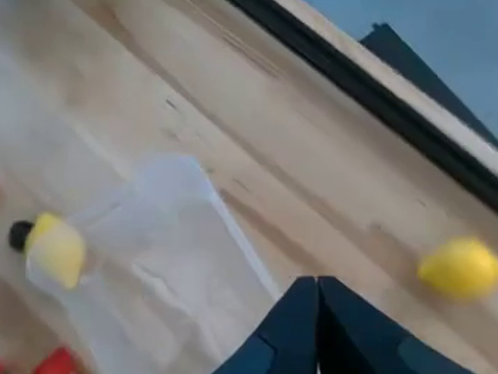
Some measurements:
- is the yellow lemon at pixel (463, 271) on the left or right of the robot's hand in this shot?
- right
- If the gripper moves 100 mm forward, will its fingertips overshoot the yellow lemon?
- no
